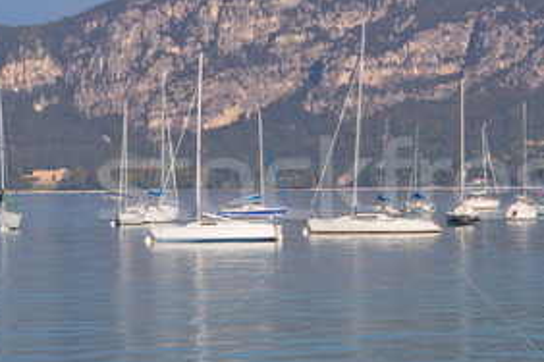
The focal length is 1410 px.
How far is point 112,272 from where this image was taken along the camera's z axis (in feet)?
227

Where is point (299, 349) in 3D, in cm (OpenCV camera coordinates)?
(73, 439, 3678)

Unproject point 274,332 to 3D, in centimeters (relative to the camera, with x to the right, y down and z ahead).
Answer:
(9, 441, 4118)

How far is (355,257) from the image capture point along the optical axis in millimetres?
78363

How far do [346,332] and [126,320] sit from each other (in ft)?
27.0

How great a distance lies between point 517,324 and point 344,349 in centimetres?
822

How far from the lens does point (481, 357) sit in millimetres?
34611

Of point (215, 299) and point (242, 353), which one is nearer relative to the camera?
point (242, 353)

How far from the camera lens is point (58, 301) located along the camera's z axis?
53.2 meters

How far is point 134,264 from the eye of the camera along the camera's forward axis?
74946mm

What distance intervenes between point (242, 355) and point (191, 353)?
148 centimetres

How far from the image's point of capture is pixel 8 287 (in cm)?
6000

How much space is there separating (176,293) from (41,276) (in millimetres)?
13614

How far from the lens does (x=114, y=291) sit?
188 feet

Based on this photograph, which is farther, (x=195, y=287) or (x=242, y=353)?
(x=195, y=287)

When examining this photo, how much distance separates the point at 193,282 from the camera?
203ft

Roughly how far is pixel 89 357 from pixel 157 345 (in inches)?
116

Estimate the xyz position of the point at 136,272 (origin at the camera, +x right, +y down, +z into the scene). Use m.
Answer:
(-6.56, 4.43, 68.89)

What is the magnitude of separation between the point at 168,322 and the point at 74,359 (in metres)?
9.28

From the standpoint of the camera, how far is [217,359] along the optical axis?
35321 mm
